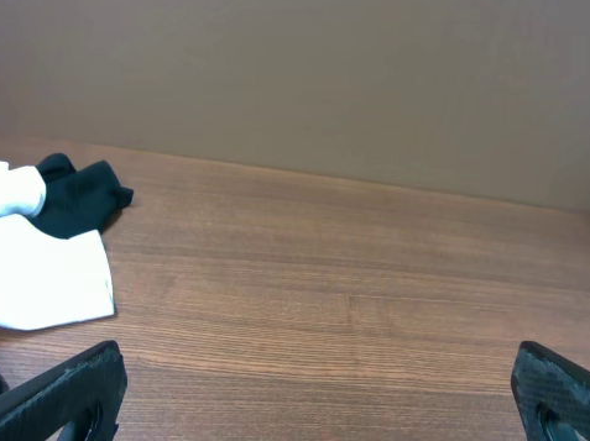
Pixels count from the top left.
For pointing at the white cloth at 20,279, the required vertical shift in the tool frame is down.
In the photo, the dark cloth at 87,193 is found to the left of the gripper.
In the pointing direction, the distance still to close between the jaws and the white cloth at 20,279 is 19.3 cm.
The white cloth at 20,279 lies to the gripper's left.
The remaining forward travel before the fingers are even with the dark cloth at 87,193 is 33.0 cm.
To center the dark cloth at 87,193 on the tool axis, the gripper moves 25.5 cm to the left and 9.3 cm down.
